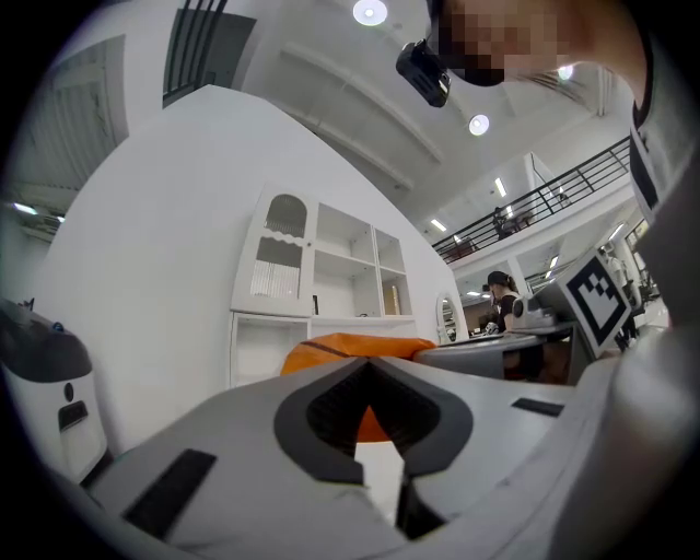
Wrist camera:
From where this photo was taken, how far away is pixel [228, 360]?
About 41.6 cm

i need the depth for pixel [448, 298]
About 198.3 cm

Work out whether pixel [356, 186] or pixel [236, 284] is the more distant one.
Pixel [356, 186]

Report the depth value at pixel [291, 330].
About 73.7 cm

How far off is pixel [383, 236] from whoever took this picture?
About 115.3 cm

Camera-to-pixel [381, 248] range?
About 124.4 cm

